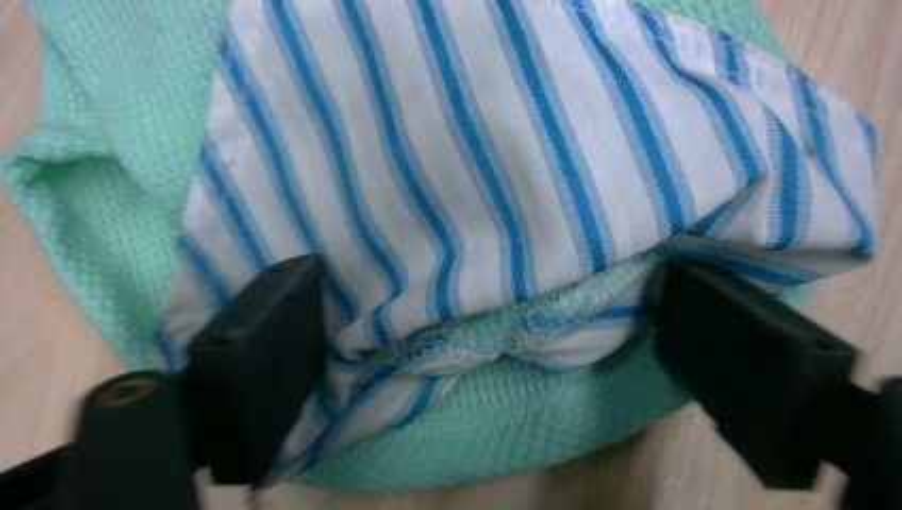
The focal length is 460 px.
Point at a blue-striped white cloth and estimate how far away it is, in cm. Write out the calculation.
Position in the image: (475, 145)
Edge pixels: (184, 235), (873, 235)
Apparent span = 873 - 184 = 689 px
Real span: about 13.0 cm
Distance from the camera = focal length * real span / apparent span = 460 * 13.0 / 689 = 8.7 cm
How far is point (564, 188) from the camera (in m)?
0.078
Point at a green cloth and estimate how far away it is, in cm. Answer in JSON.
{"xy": [98, 168], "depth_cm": 10.1}
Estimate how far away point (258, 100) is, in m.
0.093
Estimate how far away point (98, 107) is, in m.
0.098
